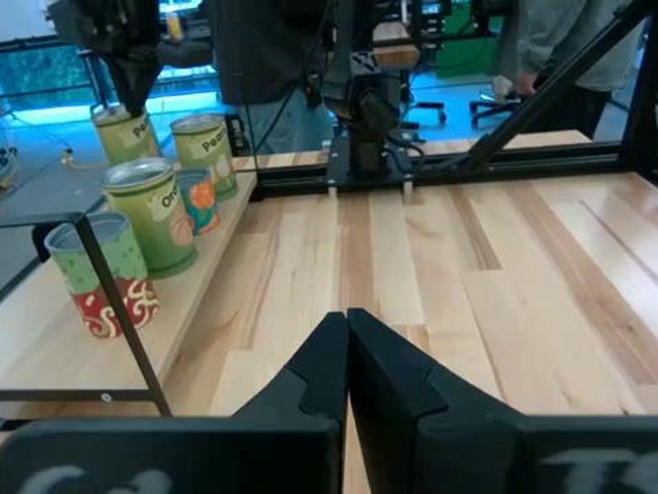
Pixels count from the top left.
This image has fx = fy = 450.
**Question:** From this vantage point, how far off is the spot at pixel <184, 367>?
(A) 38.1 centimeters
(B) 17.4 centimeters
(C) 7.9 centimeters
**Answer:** (A)

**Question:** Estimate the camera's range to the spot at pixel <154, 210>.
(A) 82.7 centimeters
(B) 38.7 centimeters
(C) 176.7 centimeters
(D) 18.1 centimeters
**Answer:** (B)

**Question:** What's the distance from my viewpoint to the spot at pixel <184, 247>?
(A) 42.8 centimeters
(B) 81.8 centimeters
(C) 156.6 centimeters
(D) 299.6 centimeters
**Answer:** (A)

